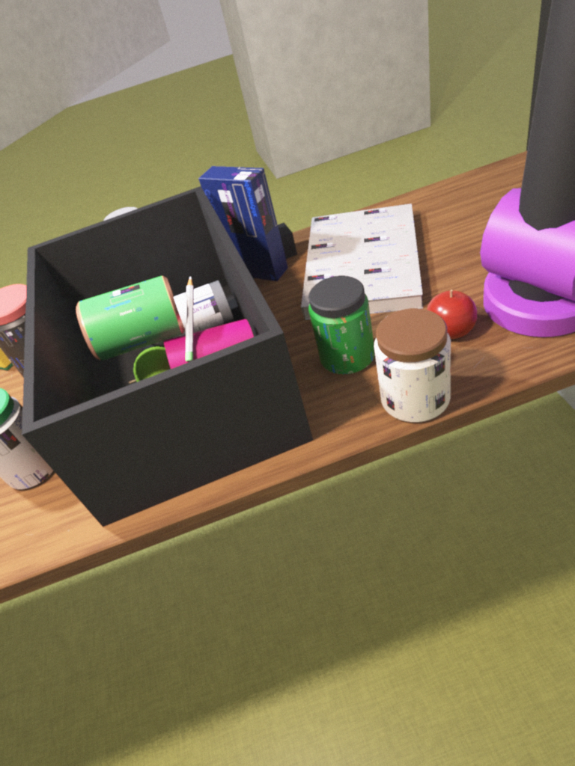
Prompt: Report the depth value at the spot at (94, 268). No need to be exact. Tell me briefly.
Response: The scene depth at the spot at (94, 268) is 0.81 meters.

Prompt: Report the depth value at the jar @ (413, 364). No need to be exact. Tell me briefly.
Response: The scene depth at the jar @ (413, 364) is 0.57 meters.

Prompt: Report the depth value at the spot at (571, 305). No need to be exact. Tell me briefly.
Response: The scene depth at the spot at (571, 305) is 0.67 meters.

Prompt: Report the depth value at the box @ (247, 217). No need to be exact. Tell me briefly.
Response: The scene depth at the box @ (247, 217) is 0.82 meters.

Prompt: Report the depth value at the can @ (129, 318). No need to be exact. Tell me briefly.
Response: The scene depth at the can @ (129, 318) is 0.63 meters.

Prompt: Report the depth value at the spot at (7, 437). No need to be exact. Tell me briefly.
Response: The scene depth at the spot at (7, 437) is 0.63 meters.

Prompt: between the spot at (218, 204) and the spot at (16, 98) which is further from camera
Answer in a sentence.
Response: For the spot at (218, 204) versus the spot at (16, 98), the deeper object is the spot at (16, 98).

